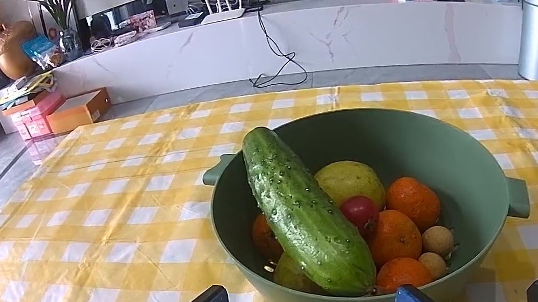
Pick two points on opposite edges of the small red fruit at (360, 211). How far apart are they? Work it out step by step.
True size ≈ 2.7 cm
Endpoints: (349, 198), (375, 228)
Apparent size = √((375 - 349)² + (228 - 198)²) = 40 px
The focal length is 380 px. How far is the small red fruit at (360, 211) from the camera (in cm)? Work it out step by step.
Distance from the camera = focal length × true size / apparent size = 380 × 2.7 / 40 = 25.6 cm
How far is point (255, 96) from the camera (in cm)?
57.2
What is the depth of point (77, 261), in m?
0.33
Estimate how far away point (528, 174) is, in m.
0.35
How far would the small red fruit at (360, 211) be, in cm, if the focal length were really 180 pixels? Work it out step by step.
Distance from the camera = focal length × true size / apparent size = 180 × 2.7 / 40 = 12.2 cm
